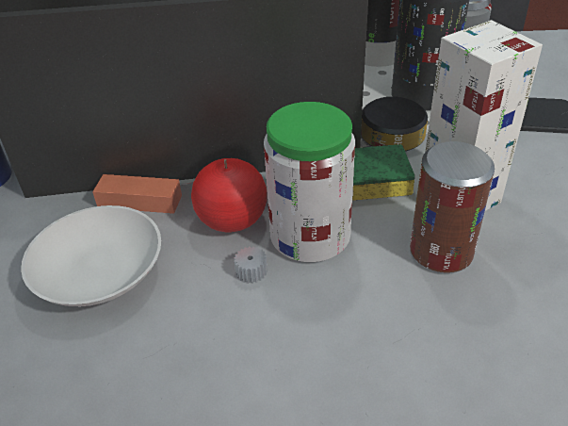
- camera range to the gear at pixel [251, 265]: 596 mm.
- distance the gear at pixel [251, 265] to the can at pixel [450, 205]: 201 mm.
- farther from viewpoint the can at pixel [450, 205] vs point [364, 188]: Point [364, 188].
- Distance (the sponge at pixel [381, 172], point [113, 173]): 312 mm.
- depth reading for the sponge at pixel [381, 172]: 680 mm.
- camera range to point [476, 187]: 524 mm.
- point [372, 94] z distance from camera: 856 mm.
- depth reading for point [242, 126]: 687 mm.
